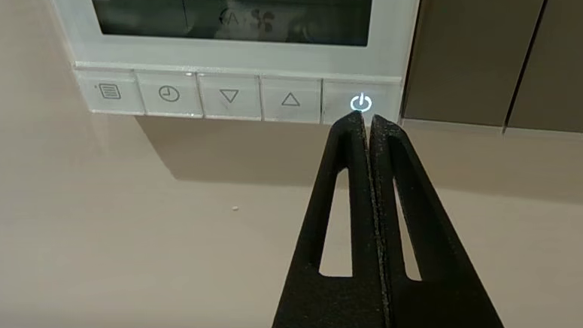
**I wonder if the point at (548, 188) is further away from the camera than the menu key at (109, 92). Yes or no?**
yes

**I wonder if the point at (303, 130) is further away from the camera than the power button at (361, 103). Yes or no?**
yes

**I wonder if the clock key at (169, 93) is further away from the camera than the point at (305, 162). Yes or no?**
no

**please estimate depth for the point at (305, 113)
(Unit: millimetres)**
132 mm

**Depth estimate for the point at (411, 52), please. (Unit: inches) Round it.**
5 in

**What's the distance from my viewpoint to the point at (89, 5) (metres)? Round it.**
0.12 m

